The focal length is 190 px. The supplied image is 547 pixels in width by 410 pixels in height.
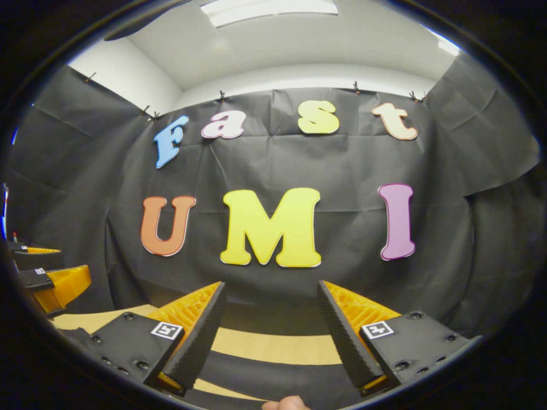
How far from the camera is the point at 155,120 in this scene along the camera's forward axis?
0.761m

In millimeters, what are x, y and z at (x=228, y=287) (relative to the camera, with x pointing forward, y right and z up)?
(538, -151, -314)

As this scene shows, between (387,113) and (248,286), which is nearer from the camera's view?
(248,286)

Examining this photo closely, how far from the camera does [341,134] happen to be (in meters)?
0.651

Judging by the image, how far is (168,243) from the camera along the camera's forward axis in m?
0.592

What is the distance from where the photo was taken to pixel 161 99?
3.926 feet

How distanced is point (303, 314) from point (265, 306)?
134 mm

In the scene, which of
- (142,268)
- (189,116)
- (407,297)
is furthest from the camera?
(189,116)

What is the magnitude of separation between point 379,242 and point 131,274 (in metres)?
0.956

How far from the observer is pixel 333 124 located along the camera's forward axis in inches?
26.15

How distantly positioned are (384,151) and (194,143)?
80.1cm

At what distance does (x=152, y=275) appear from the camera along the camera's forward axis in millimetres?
560

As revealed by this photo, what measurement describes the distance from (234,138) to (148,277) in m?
0.751

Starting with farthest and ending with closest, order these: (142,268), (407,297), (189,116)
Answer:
1. (189,116)
2. (142,268)
3. (407,297)

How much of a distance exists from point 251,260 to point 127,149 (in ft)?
2.592

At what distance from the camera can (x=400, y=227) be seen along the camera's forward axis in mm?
494

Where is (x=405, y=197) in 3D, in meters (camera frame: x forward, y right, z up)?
(0.510, 0.463, 0.032)

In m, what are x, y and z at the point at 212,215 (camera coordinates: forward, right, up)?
(0.612, -0.216, -0.042)

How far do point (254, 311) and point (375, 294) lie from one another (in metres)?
0.426

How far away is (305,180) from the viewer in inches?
24.01

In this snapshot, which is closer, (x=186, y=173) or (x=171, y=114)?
(x=186, y=173)

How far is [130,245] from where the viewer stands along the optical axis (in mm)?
559
